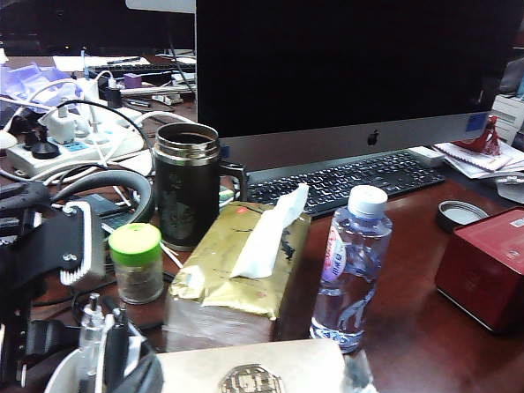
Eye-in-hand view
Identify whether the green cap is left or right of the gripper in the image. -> Left.
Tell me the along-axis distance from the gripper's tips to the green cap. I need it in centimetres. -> About 27.8 centimetres.
